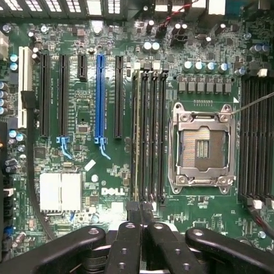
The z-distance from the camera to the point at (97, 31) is 24.8 cm.
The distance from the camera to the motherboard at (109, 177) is 25.2 cm.
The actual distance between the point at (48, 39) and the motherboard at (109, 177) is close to 16.9 cm.
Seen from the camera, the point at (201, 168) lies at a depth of 25.8 cm.
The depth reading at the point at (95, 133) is 24.4 cm.
